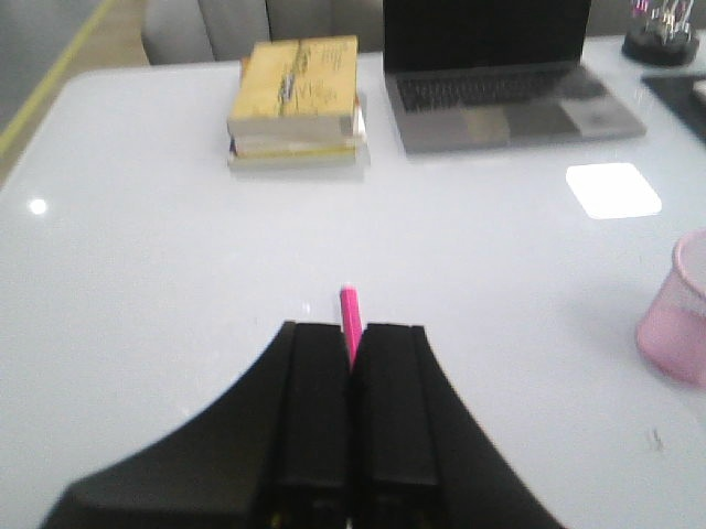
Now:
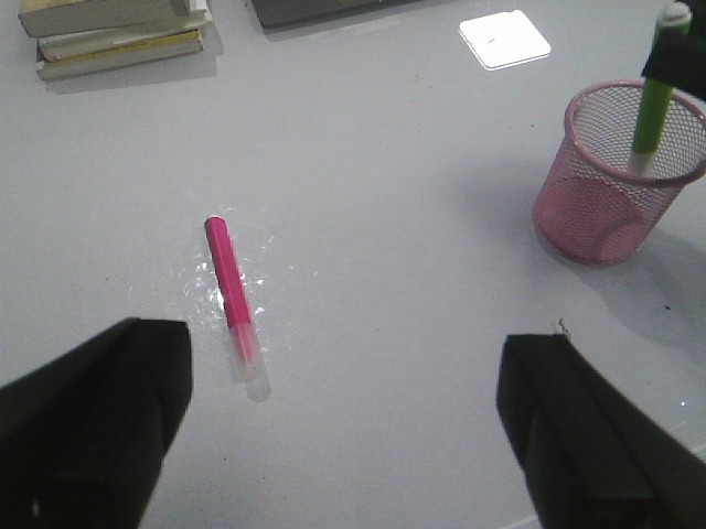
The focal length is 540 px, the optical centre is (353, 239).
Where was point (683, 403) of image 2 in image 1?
out of view
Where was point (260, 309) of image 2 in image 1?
hidden
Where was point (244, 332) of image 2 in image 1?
hidden
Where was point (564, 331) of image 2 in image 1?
[658, 444]
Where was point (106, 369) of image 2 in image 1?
on the gripper
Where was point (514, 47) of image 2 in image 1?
[625, 193]
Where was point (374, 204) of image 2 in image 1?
[485, 302]
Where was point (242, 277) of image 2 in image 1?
hidden
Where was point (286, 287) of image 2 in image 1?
hidden
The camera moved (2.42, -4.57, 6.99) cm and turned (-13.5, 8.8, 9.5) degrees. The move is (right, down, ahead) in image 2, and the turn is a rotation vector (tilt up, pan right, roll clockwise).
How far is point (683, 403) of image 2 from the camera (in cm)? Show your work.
In image 1: out of view, so can't triangulate
Depth ~ 33.8 cm
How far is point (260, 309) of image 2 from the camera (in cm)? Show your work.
In image 1: hidden, so can't triangulate
Depth ~ 37.7 cm
